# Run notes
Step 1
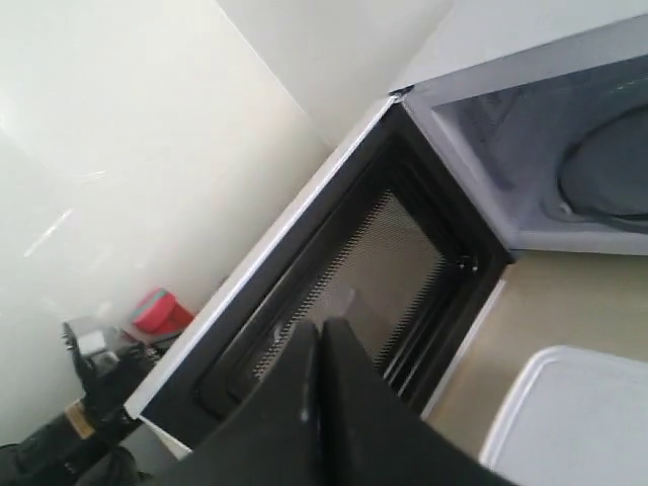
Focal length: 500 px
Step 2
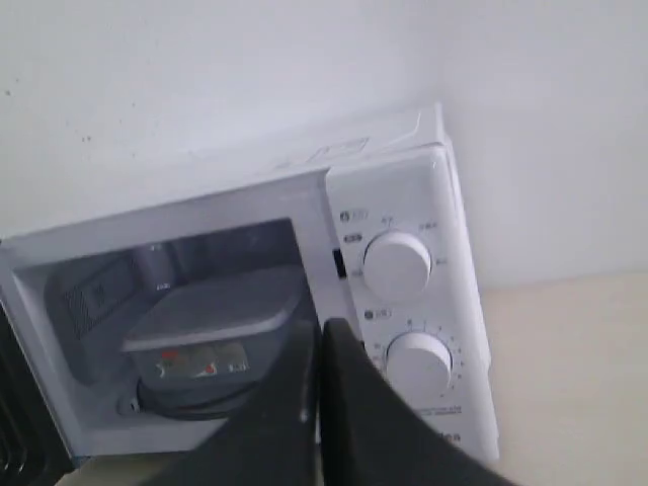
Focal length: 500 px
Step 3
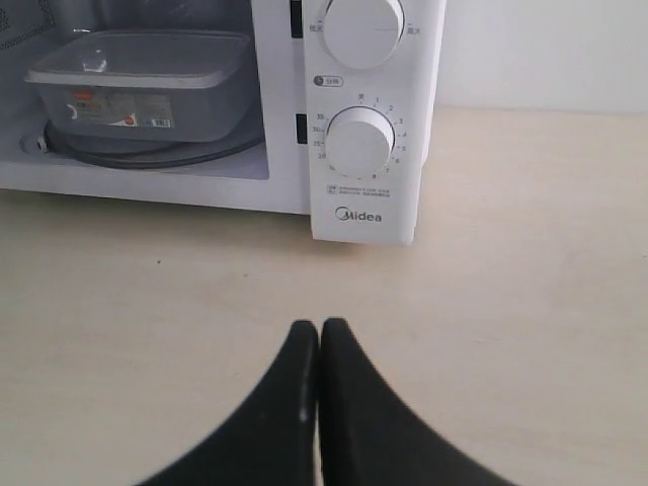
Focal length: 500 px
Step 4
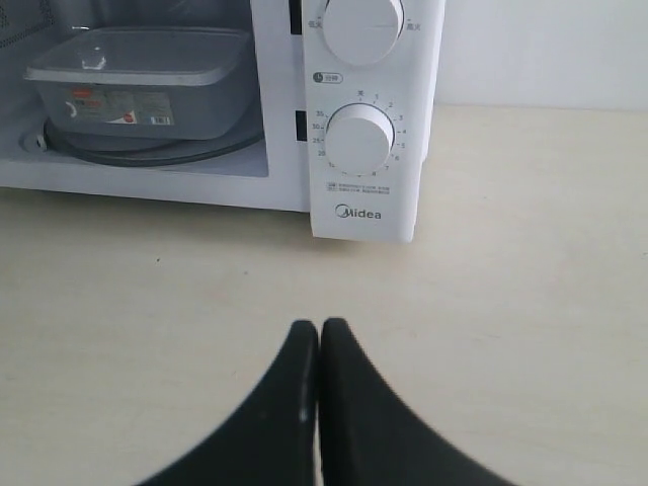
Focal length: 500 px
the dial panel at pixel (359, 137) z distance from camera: 315 millimetres.
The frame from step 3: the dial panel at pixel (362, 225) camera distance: 369 millimetres.
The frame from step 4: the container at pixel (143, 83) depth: 407 millimetres.
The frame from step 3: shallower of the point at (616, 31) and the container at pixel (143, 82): The container at pixel (143, 82).
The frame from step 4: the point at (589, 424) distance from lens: 274 millimetres.
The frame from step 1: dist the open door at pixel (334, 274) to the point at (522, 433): 191 millimetres.
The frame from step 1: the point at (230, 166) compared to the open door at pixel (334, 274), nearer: The open door at pixel (334, 274).
